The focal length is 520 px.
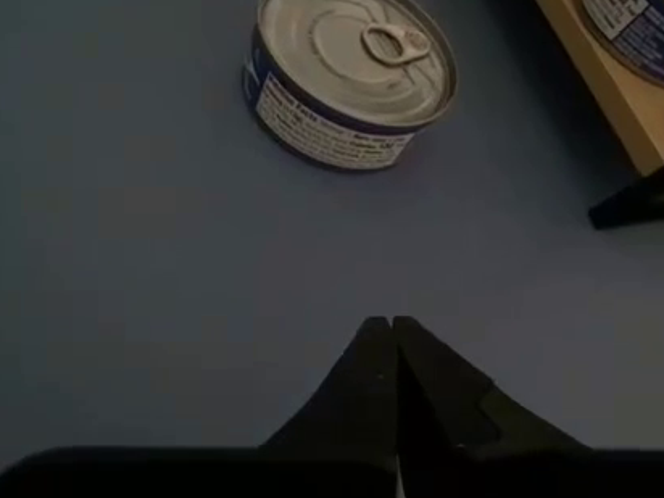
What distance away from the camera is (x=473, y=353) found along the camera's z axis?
198 millimetres

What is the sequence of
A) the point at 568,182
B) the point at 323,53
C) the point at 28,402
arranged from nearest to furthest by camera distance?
the point at 28,402
the point at 323,53
the point at 568,182

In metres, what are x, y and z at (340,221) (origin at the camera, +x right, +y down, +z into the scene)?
(0.003, -0.011, 0.203)

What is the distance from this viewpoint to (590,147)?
28.7cm

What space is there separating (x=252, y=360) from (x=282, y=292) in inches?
1.04

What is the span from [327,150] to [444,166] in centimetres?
6.5

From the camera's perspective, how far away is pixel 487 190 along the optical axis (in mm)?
241

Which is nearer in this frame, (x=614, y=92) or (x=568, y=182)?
(x=614, y=92)

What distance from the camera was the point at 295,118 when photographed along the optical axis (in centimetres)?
19.3

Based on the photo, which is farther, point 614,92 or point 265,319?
point 614,92

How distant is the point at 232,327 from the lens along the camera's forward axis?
16.9 centimetres

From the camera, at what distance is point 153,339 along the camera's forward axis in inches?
6.25

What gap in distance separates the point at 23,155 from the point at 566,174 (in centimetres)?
24.2

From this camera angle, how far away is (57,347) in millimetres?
148

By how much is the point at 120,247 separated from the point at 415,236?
4.39 inches

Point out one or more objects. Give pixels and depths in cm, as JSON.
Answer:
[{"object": "pull-tab tin", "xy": [355, 65], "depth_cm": 20.0}]

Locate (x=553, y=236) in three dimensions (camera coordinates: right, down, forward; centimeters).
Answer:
(10.4, -0.6, 24.4)

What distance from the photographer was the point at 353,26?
8.29 inches
